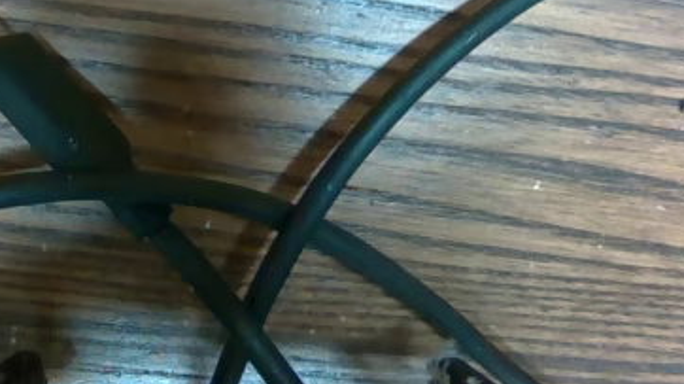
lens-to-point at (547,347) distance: 0.116 m.
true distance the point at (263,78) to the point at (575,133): 0.053 m.
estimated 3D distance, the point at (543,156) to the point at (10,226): 0.088 m.
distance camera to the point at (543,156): 0.108 m.
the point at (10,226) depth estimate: 0.092 m.
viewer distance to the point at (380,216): 0.105 m.
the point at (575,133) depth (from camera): 0.109 m.
